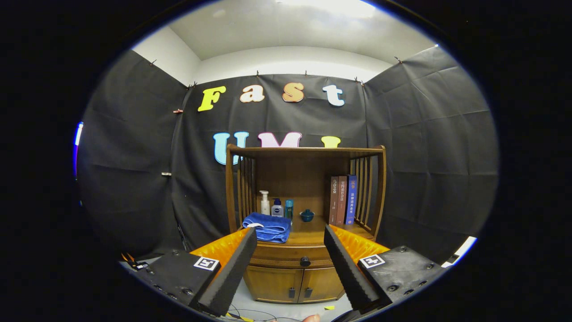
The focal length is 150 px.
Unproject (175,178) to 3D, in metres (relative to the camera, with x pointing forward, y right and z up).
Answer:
(1.038, -1.039, -0.118)

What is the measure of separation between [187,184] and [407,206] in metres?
1.788

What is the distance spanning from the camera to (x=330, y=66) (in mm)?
1340

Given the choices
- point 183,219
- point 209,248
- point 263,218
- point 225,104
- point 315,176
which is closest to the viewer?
point 209,248

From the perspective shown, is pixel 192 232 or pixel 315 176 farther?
pixel 192 232

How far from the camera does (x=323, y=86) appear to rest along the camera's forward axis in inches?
50.67

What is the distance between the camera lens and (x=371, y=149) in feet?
1.536

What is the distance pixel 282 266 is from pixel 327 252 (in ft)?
0.607

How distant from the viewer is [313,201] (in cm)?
79.6

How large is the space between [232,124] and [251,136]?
227 millimetres

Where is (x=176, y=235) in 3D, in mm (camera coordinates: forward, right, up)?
(890, -1043, -730)

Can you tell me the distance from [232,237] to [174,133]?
1.505m

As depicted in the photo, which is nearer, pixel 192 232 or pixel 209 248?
pixel 209 248

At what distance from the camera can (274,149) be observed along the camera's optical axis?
479 millimetres

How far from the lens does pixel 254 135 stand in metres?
1.193

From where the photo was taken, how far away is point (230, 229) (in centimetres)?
45.5

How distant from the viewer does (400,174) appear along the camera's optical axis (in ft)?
2.814

